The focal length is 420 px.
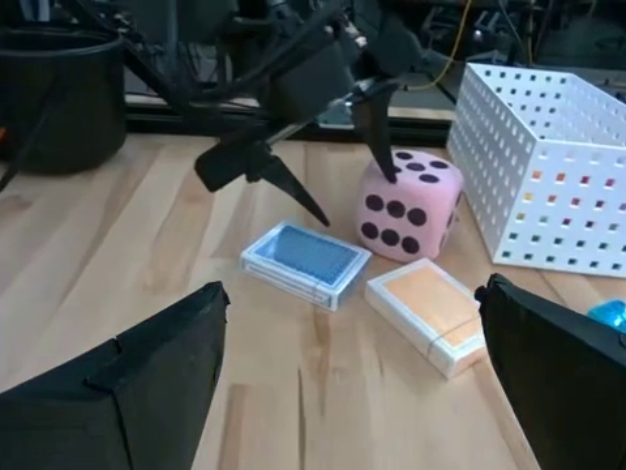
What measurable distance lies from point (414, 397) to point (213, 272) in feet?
0.611

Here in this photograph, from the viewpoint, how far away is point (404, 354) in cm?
29.7

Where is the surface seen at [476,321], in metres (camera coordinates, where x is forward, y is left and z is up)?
(0.301, -0.117, -0.062)

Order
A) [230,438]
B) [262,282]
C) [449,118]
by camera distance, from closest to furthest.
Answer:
[230,438], [262,282], [449,118]

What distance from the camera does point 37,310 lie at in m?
0.310

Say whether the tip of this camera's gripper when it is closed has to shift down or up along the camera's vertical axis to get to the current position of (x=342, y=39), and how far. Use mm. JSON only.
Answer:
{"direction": "up", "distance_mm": 131}

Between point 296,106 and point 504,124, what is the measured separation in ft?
0.780

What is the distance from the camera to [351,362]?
289 millimetres

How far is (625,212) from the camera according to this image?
347mm

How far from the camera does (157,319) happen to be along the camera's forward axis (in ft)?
0.275

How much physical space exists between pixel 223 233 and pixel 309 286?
4.75 inches

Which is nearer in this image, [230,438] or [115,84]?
[230,438]

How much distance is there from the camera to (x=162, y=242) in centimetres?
38.8

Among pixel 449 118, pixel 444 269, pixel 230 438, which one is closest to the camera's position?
pixel 230 438

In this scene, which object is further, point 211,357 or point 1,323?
point 1,323

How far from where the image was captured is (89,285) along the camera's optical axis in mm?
336

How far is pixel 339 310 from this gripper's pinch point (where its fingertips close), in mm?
225

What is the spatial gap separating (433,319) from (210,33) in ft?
0.754

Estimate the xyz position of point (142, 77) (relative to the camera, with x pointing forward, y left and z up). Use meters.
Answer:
(0.553, 0.220, 0.204)

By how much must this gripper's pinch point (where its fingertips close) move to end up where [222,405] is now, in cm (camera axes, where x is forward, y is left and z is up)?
(14.7, 6.7, -8.4)

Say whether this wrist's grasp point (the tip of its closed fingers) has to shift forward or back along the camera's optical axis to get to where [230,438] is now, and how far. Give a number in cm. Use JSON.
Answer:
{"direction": "forward", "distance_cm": 13.1}

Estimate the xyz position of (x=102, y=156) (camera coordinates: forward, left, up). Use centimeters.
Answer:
(49.0, 24.1, 9.0)

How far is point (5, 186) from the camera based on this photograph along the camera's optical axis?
452 mm

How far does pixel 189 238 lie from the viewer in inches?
15.60

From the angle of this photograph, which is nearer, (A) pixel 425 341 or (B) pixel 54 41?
(A) pixel 425 341

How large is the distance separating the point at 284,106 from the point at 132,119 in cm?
41.1

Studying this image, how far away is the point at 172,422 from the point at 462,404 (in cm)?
23.7
